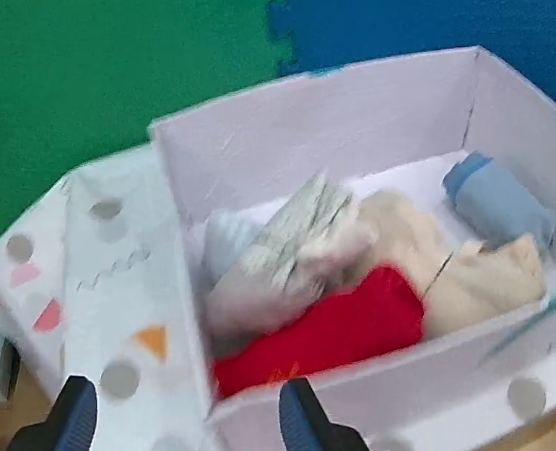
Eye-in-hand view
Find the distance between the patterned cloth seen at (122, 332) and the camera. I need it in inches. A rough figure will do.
12 inches
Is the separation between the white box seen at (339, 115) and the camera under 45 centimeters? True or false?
True
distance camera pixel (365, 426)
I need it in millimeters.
225 millimeters
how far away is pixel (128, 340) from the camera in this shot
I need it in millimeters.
306 millimeters
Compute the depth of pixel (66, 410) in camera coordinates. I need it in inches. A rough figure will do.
3 inches
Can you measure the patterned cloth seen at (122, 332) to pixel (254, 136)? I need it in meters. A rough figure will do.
0.18 meters
